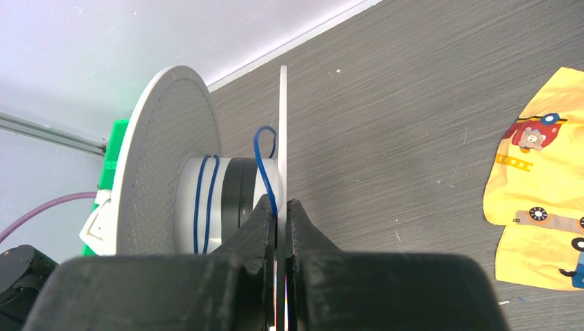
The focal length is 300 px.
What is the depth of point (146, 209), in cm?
13.3
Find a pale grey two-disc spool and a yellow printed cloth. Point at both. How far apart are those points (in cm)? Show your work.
Pale grey two-disc spool: at (175, 136), depth ≈ 16.2 cm
Yellow printed cloth: at (534, 191), depth ≈ 38.1 cm
Difference across the image ≈ 38.3 cm
Depth difference = 38.1 - 16.2 = 21.9 cm
Straight-line distance = sqrt(difference across the image^2 + depth difference^2) = sqrt(38.3^2 + 21.9^2) = 44.1 cm
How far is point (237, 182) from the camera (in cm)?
17.2
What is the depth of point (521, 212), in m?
0.393
